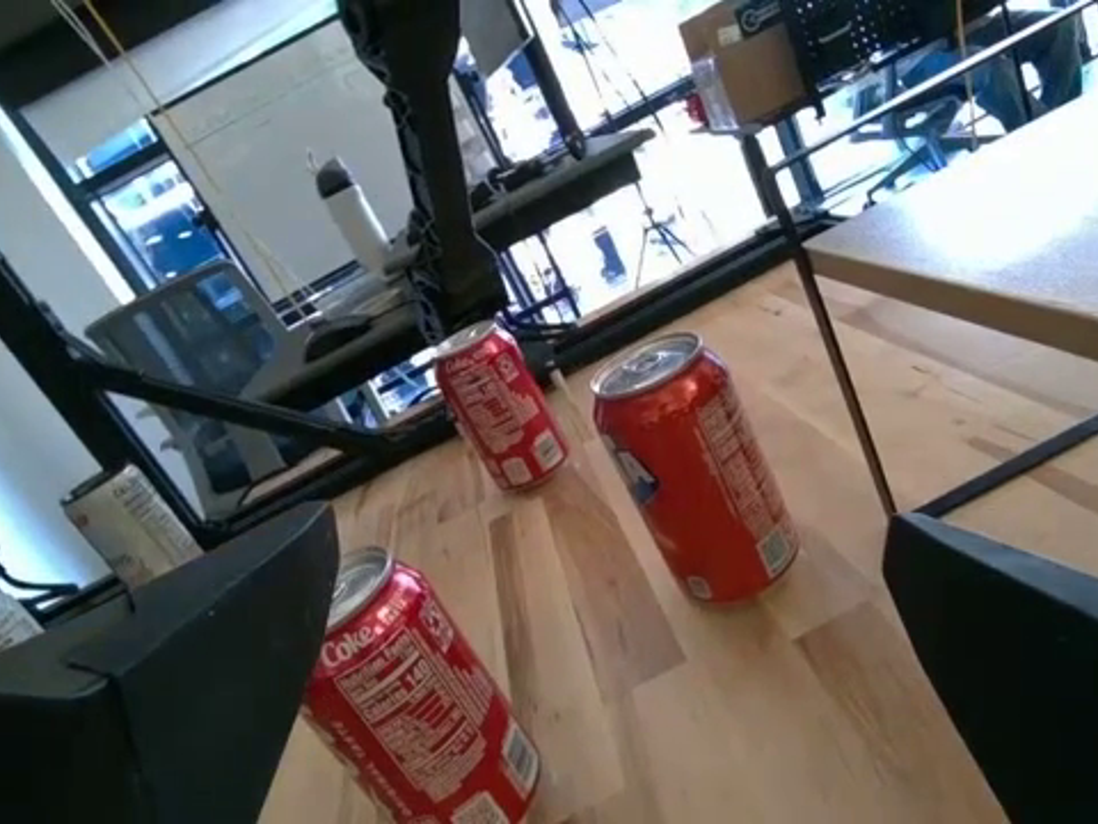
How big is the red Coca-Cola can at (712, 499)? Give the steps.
True size ≈ 13.0 cm
Edges: (636, 348), (758, 591)
Size in pixels = √((758 − 636)² + (591 − 348)²) = 272 px
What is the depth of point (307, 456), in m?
0.914
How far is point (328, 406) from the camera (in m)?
1.148
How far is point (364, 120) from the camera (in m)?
3.235
